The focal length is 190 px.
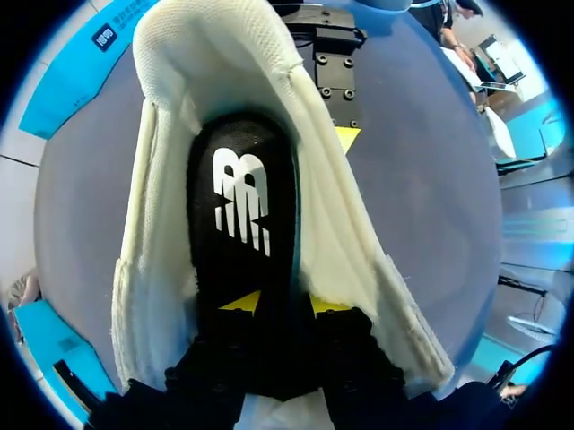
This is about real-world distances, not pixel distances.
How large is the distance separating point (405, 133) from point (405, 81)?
0.284 feet

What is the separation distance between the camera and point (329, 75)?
74 millimetres

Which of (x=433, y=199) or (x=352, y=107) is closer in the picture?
(x=352, y=107)

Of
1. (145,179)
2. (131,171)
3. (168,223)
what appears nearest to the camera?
(145,179)

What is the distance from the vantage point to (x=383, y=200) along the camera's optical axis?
0.137m

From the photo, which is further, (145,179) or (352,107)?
(352,107)

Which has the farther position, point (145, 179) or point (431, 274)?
point (431, 274)

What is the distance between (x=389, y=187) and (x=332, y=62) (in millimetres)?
106

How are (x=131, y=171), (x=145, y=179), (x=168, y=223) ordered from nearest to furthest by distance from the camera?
(x=145, y=179) < (x=168, y=223) < (x=131, y=171)

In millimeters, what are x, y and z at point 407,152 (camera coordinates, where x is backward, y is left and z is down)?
(-140, -112, -61)

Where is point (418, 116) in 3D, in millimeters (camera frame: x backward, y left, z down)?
(-143, -141, -109)

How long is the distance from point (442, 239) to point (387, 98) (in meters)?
0.151

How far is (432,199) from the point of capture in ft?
0.454

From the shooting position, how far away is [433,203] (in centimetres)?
13.8

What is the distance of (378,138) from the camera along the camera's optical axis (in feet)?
0.458

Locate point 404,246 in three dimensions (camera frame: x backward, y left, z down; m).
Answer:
(-0.136, -0.100, 0.023)

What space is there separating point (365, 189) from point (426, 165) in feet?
0.258

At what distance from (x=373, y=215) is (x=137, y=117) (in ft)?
0.825

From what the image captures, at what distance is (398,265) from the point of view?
0.442 ft

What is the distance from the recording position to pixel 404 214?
13.7 centimetres

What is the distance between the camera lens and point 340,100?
79mm

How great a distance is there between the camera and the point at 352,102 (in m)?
0.079

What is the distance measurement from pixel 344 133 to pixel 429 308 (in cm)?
18.3
